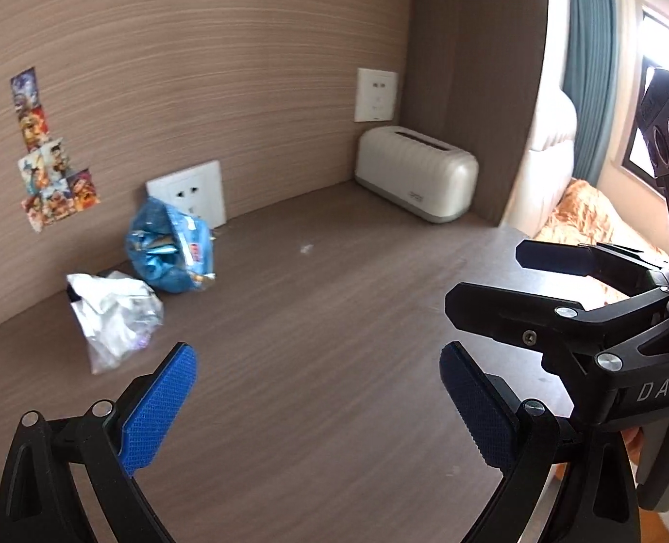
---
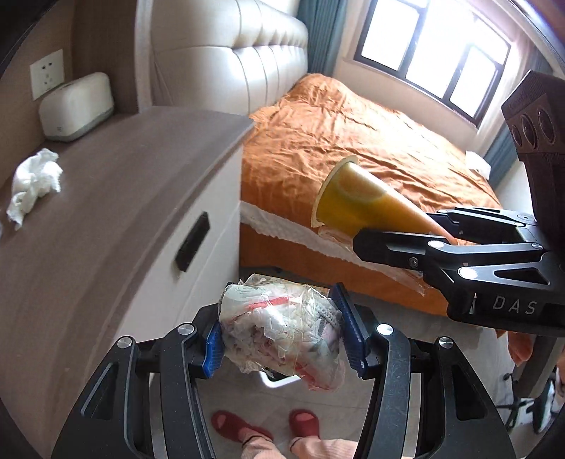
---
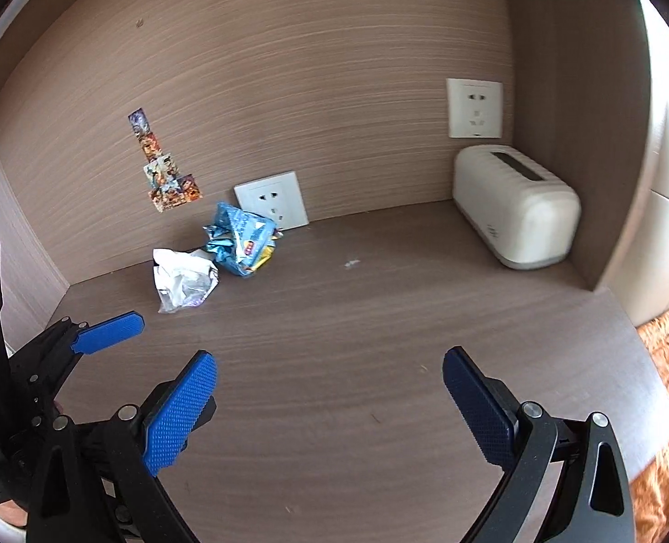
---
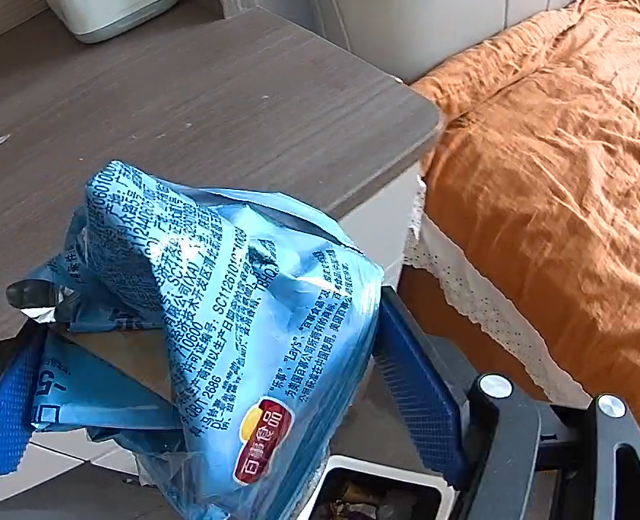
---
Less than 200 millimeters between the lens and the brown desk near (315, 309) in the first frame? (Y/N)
N

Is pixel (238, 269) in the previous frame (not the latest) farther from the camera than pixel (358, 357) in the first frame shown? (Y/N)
Y

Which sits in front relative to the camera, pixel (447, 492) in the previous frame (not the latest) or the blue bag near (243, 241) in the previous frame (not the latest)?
pixel (447, 492) in the previous frame (not the latest)

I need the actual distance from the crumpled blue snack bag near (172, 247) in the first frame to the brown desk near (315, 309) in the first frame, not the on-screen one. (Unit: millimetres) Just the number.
138

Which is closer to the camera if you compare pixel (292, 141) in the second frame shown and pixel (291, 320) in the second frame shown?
pixel (291, 320) in the second frame shown

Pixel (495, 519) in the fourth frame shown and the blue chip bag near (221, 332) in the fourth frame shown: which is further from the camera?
blue chip bag near (221, 332) in the fourth frame shown

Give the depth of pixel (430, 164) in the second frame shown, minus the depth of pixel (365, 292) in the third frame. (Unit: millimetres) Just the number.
714

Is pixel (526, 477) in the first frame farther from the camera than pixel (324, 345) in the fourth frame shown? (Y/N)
N

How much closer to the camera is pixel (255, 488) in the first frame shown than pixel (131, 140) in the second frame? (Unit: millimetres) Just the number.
63

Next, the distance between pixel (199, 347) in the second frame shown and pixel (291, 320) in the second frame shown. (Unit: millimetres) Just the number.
38

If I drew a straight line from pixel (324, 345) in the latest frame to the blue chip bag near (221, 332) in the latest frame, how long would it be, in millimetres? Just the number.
24

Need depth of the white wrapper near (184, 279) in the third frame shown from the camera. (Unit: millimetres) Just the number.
298

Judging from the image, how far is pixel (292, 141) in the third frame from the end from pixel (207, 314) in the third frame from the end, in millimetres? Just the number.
779

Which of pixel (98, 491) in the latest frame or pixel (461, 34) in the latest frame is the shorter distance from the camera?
pixel (461, 34) in the latest frame

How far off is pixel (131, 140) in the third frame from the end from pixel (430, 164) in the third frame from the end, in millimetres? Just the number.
1354

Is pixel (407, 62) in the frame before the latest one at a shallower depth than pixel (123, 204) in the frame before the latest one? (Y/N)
Y

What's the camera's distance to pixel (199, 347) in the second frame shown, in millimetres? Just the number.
70

